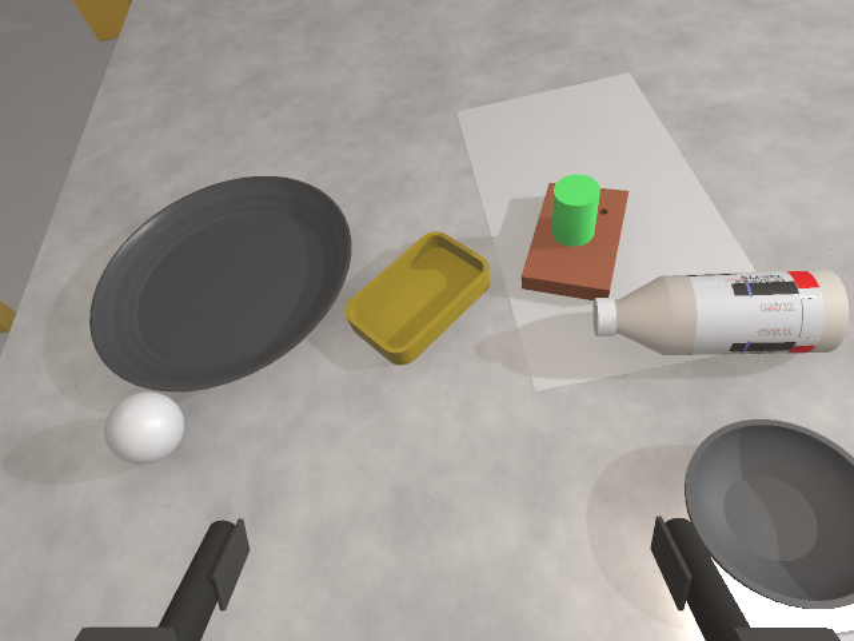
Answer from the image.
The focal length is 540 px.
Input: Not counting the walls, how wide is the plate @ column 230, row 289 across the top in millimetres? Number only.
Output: 254
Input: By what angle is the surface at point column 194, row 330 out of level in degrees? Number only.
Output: 0
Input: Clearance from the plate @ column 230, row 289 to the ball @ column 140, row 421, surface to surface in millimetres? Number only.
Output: 4
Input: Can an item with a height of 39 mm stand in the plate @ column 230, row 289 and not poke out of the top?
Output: No.
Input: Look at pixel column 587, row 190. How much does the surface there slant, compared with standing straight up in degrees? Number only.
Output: 90
